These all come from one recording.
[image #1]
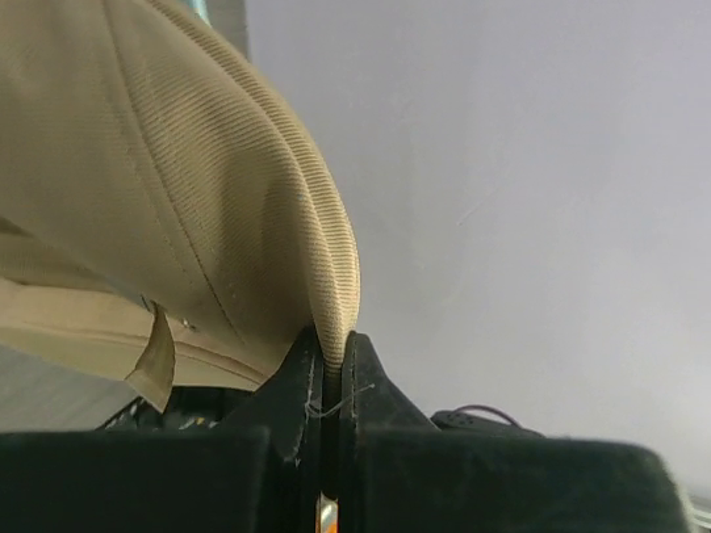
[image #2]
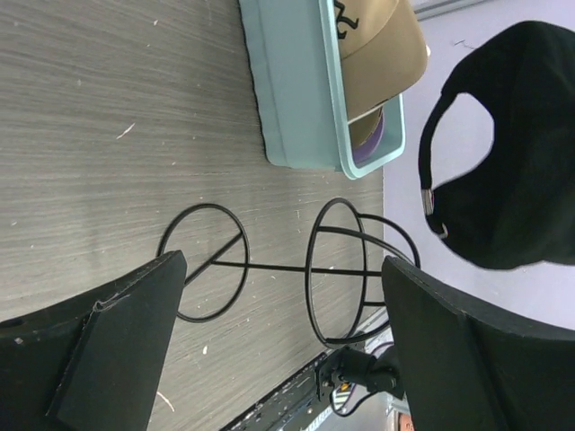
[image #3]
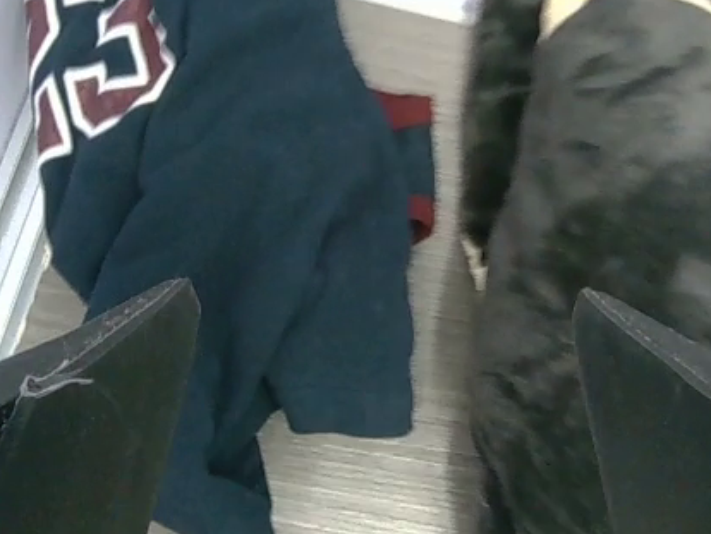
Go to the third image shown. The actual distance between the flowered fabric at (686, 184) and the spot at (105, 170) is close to 257mm.
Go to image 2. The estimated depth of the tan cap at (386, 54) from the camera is 403mm.
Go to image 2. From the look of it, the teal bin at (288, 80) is 436mm from the camera.
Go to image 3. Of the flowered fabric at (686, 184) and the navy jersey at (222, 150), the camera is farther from the navy jersey.
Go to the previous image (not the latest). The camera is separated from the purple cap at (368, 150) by 484mm.
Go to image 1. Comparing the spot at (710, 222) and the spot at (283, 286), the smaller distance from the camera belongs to the spot at (283, 286).
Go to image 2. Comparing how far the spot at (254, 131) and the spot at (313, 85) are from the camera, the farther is the spot at (254, 131).
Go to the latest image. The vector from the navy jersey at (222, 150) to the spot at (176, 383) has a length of 195mm.
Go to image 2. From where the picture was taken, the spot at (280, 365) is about 559mm away.
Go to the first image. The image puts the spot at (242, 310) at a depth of 137mm.
